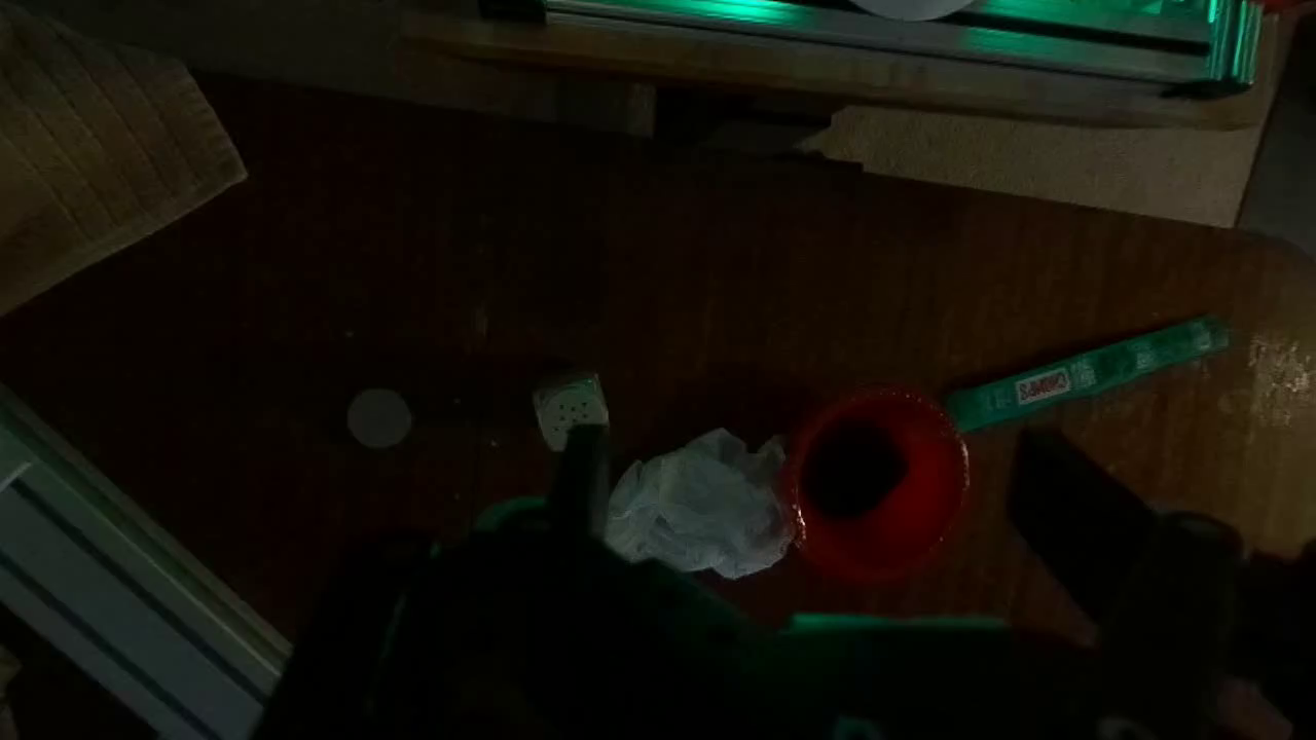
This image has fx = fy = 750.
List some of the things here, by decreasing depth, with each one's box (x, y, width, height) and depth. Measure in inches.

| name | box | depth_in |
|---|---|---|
| green rectangular box | [947, 317, 282, 115] | 24.5 |
| red cup | [780, 386, 188, 198] | 23.0 |
| white round disc | [348, 388, 64, 61] | 20.8 |
| brown towel | [0, 0, 246, 314] | 19.0 |

